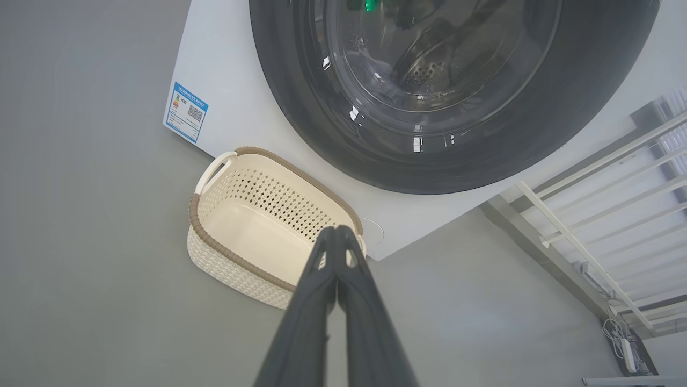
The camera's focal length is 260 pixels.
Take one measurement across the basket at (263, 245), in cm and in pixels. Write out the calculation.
Physical span: about 22.5 cm
Opposite edges: (235, 289), (308, 175)
Apparent span = sqrt((308 - 235)^2 + (289 - 175)^2) = 135 px
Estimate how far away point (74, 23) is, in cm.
49.4
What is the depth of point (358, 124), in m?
0.391
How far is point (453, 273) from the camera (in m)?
0.875
